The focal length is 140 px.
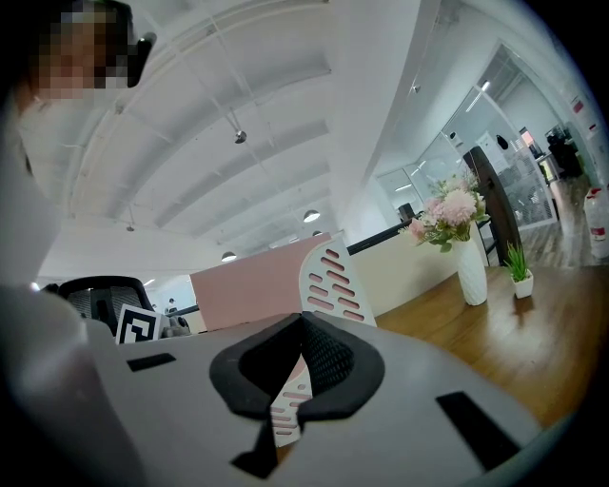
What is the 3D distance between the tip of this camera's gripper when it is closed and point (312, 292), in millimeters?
109

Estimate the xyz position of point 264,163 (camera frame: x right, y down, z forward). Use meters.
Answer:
(-0.938, -1.844, 3.080)

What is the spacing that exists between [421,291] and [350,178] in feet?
10.35

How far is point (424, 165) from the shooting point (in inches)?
110.82

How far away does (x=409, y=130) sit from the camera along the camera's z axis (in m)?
2.06

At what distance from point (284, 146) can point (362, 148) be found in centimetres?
172.5

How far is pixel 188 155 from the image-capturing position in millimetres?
2015

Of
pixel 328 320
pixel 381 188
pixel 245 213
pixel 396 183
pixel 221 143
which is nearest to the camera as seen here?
pixel 328 320

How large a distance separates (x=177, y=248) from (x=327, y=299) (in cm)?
552.6

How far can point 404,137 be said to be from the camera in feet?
7.31

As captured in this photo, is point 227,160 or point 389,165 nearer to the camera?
point 227,160

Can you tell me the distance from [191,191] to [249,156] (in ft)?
5.55

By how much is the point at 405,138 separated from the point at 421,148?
2.678 ft

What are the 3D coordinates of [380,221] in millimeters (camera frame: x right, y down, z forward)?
(1747, -461, 3048)

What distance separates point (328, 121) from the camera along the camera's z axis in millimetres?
2512

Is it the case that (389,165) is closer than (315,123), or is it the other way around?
(315,123)

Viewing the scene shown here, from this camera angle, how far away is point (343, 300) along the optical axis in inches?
8.65

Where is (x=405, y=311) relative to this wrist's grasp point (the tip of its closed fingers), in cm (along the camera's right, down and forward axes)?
(35.5, 18.7, 29.5)

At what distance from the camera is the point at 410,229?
305 millimetres

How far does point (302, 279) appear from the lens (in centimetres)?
21.4

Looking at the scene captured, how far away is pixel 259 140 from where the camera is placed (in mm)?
2487

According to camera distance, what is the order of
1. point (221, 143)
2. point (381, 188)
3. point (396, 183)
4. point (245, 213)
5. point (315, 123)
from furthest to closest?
point (245, 213), point (396, 183), point (381, 188), point (315, 123), point (221, 143)

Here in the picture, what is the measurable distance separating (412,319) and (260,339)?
0.48m

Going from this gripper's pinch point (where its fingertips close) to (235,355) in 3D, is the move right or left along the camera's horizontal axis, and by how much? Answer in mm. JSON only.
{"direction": "left", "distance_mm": 24}

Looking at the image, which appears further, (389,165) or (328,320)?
(389,165)

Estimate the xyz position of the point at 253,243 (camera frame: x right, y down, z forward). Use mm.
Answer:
(-2152, 76, 5954)

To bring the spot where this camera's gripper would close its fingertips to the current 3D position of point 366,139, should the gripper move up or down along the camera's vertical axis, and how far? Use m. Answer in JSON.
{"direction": "up", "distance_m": 1.599}
